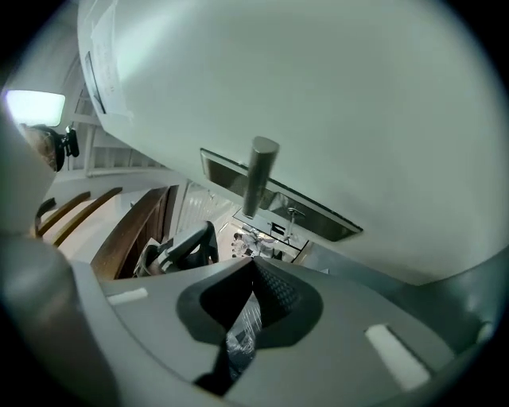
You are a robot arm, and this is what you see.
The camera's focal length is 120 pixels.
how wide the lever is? 2.0cm
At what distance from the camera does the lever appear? 10.8cm
